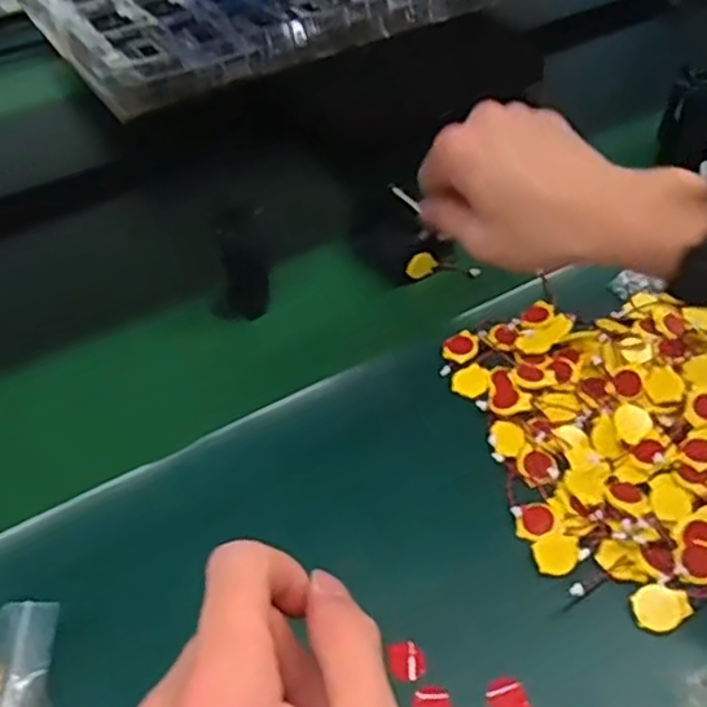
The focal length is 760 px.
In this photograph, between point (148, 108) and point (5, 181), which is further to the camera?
point (5, 181)

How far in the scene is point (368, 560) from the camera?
379 millimetres

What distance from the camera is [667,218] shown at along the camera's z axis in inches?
13.06

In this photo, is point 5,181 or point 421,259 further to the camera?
point 5,181

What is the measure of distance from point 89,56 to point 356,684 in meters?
0.60

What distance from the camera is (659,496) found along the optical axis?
390 millimetres

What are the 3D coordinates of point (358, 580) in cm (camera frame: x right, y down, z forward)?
(0.2, 10.9, 37.2)

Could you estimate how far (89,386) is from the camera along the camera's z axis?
1.925ft

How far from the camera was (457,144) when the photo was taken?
14.71 inches

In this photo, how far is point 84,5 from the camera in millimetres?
788

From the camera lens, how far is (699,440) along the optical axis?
402mm

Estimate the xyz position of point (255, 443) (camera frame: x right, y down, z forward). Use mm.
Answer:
(-55, 51, 430)

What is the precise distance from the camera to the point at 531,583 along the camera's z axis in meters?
0.37

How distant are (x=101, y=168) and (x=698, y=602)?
71.7 centimetres

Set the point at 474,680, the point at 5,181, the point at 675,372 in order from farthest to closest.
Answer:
1. the point at 5,181
2. the point at 675,372
3. the point at 474,680

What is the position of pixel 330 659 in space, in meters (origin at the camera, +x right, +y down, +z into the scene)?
(-0.007, 0.090, 0.229)

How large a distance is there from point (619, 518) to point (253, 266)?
0.883ft

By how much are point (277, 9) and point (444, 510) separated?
558 millimetres

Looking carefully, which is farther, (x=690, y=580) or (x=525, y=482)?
(x=525, y=482)

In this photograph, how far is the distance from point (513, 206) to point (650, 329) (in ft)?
0.51

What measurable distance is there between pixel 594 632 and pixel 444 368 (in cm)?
16.6

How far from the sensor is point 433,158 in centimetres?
38.7

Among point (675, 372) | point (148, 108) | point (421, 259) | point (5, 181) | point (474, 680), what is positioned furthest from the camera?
point (5, 181)
